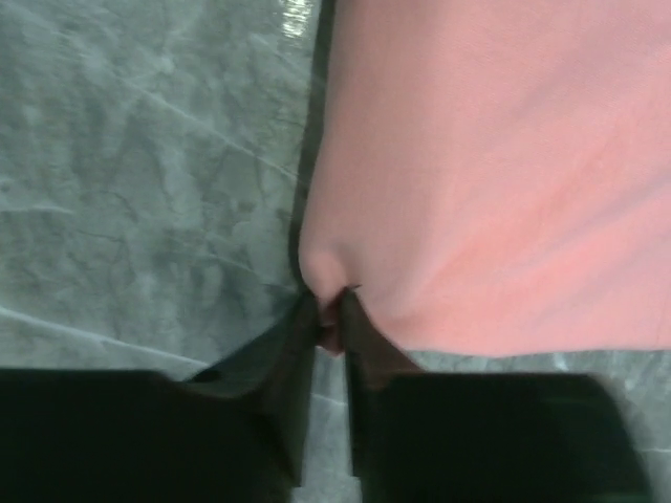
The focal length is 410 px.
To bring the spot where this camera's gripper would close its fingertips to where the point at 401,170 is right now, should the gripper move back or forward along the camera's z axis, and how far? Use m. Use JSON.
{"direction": "back", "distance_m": 0.023}

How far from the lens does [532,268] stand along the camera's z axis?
156 millimetres

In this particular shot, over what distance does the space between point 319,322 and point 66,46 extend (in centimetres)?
10.8

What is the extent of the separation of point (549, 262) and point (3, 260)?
18.2 centimetres

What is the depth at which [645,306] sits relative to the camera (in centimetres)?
18.0

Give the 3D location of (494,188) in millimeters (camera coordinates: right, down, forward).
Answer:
(50, -20, 136)

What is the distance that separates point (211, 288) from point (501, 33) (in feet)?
0.391

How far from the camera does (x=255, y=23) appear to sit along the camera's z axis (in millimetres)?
114

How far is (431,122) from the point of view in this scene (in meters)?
0.121

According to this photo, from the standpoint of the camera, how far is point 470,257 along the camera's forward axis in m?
0.145

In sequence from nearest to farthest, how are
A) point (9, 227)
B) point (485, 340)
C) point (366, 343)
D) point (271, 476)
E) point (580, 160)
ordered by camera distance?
point (271, 476)
point (366, 343)
point (9, 227)
point (580, 160)
point (485, 340)

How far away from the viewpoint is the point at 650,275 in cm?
17.3

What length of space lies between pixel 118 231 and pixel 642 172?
0.181m

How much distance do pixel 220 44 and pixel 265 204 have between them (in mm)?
48

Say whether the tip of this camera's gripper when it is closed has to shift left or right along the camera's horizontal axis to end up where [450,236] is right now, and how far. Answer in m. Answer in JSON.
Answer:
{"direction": "right", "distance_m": 0.041}

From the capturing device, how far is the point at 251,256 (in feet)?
0.457

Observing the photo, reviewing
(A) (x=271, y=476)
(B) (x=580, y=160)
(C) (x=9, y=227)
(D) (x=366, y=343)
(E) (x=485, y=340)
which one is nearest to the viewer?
(A) (x=271, y=476)

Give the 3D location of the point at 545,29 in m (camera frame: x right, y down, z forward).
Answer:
(0.059, -0.064, 0.118)

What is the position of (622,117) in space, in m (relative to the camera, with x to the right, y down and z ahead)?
(0.095, -0.045, 0.138)

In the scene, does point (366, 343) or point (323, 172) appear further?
point (323, 172)

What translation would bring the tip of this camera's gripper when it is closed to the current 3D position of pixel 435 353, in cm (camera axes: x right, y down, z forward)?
(4.5, 2.7, 2.9)

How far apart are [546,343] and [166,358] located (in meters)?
0.154

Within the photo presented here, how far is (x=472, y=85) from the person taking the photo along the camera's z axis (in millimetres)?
120

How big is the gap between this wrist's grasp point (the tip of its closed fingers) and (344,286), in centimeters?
1.2

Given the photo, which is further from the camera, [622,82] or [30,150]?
[622,82]

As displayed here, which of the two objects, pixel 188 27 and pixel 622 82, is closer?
pixel 188 27

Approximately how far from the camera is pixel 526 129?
13.1 cm
